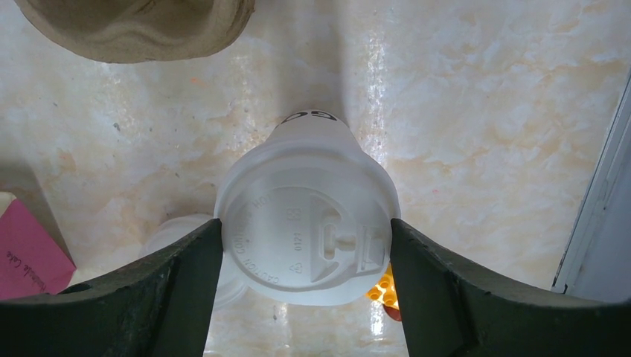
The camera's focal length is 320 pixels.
Where along the depth axis is point column 21, row 95, counting from the camera, in cm? Format: JSON
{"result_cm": 23.3}

Which one is deeper in the image, point column 396, row 212 or point column 420, row 280? Format: JSON
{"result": "point column 396, row 212"}

Estimate the camera's range to point column 65, row 73. [cm] Format: JSON
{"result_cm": 22.6}

Tell me the distance between the camera and point column 316, row 39. [cm] Format: JSON
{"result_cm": 21.6}

Point column 451, row 282 or point column 97, row 300: which one is nearer the camera? Format: JSON
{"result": "point column 97, row 300"}

Let me check the distance from point column 451, row 282 to point column 97, row 300. [cm] Format: JSON
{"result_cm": 8.0}

Not the pixel distance, the real one: how far is point column 65, row 73 from point column 316, row 39, in cm? Format: JSON
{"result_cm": 17.9}

Roughly how far is point column 420, row 280 from point column 396, row 212 in the actual scene, in cm? Format: JSON
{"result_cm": 4.1}

